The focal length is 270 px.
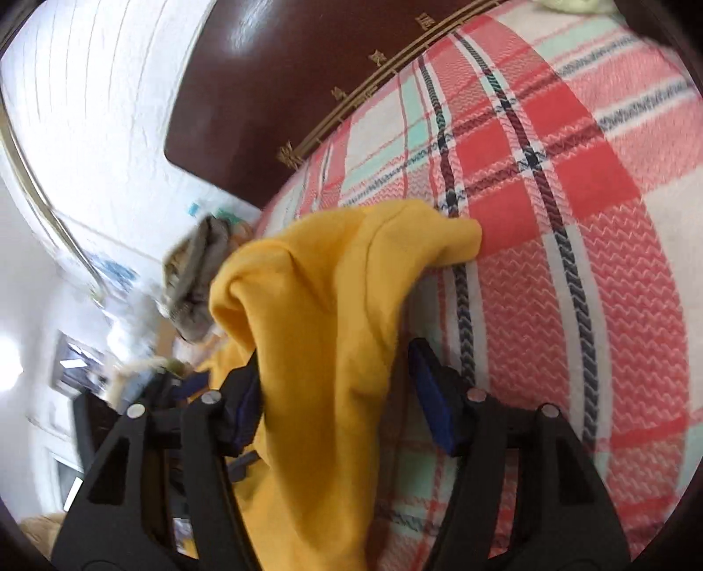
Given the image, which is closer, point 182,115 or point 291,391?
point 291,391

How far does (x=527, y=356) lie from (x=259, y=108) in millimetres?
394

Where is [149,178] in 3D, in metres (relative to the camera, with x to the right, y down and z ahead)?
(-0.438, -0.225, 0.453)

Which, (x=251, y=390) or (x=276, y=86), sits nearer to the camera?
(x=251, y=390)

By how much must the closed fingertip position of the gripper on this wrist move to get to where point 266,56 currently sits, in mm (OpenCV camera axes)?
(-98, -308, 104)

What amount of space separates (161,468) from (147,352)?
58.14 inches

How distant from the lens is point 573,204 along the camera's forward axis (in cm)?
8.1

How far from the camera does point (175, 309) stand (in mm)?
360

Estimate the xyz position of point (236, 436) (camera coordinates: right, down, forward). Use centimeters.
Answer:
(-3.1, 4.5, 6.4)

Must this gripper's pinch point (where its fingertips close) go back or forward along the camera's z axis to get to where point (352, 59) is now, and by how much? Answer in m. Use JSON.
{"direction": "forward", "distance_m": 0.107}

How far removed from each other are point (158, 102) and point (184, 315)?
36.2cm

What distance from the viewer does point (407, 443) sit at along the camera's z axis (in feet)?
0.355

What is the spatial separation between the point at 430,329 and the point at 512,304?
4.2cm

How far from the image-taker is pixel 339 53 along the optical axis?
230 mm

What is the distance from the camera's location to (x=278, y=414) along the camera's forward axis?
8.9cm

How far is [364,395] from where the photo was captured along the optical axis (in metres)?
0.092

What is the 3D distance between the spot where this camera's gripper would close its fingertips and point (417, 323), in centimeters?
3.8

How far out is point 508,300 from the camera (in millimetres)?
98

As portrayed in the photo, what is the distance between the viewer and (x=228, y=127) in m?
0.333

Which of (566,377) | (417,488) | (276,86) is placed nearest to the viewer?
(566,377)

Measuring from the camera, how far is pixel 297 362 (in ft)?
0.310

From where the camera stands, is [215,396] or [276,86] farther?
[276,86]

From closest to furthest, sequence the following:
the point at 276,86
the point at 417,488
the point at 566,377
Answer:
the point at 566,377 < the point at 417,488 < the point at 276,86

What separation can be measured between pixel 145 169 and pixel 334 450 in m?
0.624

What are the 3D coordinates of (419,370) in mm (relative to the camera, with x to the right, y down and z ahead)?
(29, 35, 98)

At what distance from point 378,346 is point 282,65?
1.101ft

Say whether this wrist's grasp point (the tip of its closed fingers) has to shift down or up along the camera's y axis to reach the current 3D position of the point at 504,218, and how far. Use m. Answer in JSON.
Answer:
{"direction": "up", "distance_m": 0.065}
